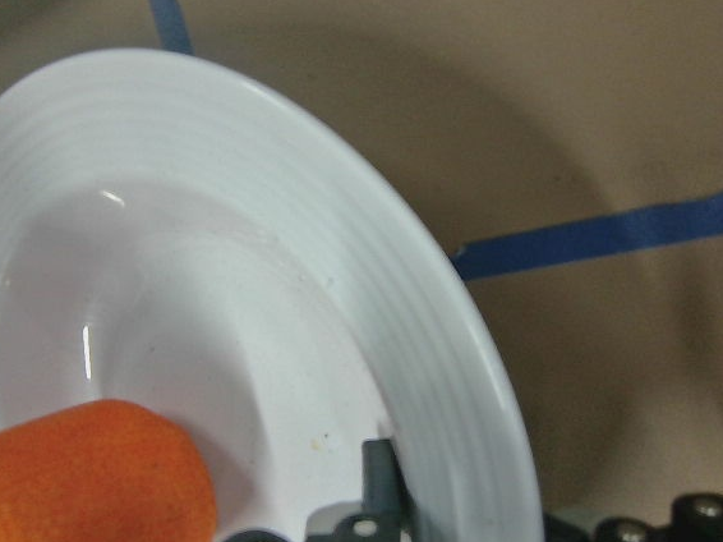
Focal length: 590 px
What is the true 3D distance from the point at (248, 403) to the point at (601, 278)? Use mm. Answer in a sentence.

Going straight from the point at (248, 403) to the point at (601, 278) covers 103 mm.

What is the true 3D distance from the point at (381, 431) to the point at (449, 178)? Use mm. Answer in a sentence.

Going straight from the point at (381, 431) to the point at (449, 178) covers 66 mm.

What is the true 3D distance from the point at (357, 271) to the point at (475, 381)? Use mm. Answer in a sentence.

Going straight from the point at (357, 271) to the point at (475, 381) covers 31 mm.

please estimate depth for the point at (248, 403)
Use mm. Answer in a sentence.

In this image, the depth of the point at (248, 403) is roughly 174 mm.

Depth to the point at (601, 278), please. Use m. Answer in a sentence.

The point at (601, 278) has a depth from the camera of 0.142 m.

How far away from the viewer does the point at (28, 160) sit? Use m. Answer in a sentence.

The point at (28, 160) appears at a camera distance of 0.157 m.

